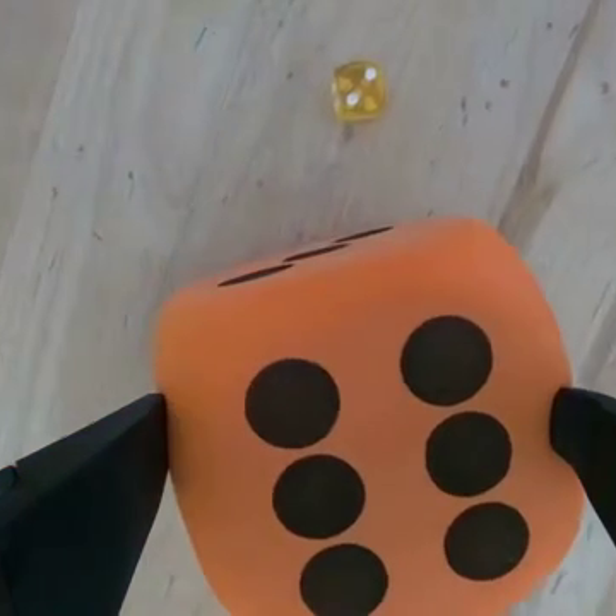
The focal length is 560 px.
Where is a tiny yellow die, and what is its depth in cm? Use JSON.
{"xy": [360, 89], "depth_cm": 14.5}
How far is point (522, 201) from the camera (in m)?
0.16
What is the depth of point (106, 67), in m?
0.14
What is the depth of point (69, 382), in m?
0.16
